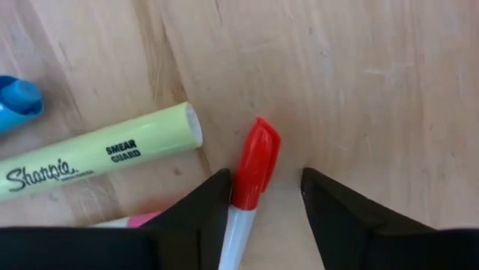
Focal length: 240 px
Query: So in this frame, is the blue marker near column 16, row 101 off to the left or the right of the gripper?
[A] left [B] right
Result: [A] left
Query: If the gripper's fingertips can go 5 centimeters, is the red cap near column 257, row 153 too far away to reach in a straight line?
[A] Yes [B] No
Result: [B] No
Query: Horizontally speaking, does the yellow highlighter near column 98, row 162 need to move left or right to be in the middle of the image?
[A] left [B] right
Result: [B] right
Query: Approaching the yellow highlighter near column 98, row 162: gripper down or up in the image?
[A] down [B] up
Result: [B] up
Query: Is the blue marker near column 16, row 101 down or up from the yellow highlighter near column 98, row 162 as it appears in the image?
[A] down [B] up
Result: [B] up
